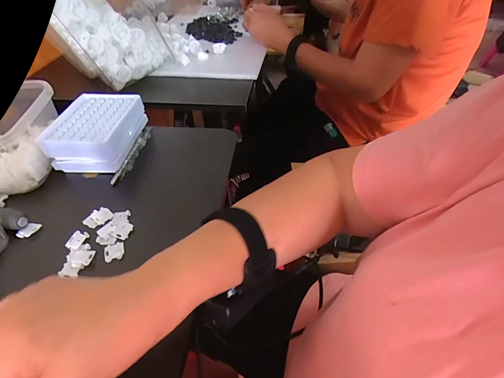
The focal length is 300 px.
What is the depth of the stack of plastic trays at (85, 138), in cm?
45.1
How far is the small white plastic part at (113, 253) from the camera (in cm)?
33.1
